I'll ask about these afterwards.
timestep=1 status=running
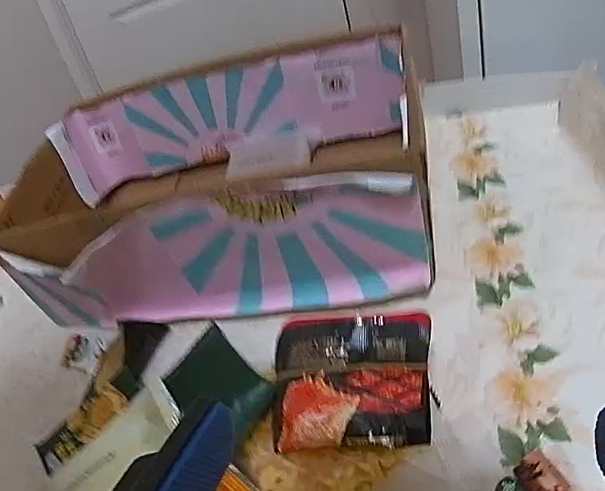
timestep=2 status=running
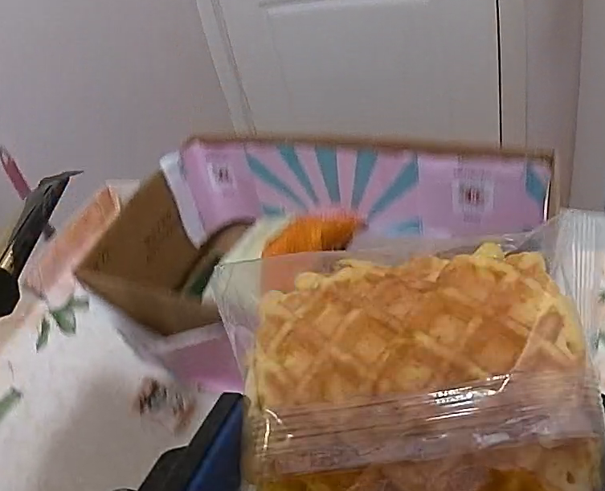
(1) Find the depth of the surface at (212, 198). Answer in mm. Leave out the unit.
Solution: 455
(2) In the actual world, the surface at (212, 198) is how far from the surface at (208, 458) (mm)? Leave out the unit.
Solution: 383
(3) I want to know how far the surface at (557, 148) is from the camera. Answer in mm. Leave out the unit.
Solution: 1119
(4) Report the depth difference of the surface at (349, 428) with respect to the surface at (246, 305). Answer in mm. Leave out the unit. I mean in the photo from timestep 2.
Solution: -32
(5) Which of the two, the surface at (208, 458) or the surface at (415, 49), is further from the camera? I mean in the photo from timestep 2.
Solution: surface at (415, 49)
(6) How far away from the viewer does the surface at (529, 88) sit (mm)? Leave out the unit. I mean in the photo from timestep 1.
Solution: 368
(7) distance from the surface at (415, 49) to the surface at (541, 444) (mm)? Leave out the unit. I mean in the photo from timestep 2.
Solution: 1181
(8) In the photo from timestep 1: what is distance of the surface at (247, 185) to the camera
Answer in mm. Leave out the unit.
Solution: 244
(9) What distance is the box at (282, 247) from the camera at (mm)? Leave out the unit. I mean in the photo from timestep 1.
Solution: 273
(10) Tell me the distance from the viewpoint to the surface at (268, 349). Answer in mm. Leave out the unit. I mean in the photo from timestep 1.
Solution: 293
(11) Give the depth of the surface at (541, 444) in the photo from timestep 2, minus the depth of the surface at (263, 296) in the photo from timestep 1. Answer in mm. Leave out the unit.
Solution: -229
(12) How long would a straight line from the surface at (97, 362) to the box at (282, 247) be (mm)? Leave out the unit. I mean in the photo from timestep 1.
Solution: 165
